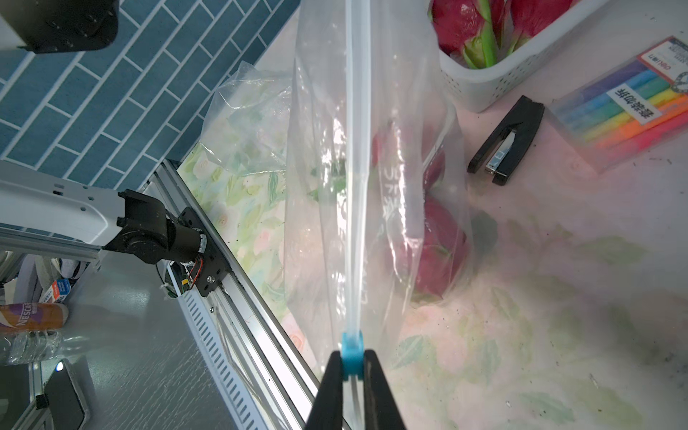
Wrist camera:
How much jaw opening does the black stapler at x=514, y=132 require? A rough figure will do.
Answer: about 4 centimetres
Give me the depth of the white basket at x=476, y=87. A rough figure will do.
Answer: about 27 centimetres
Looking at this photo, what's the depth of the dragon fruit at x=534, y=14? A rough figure will do.
Answer: about 29 centimetres
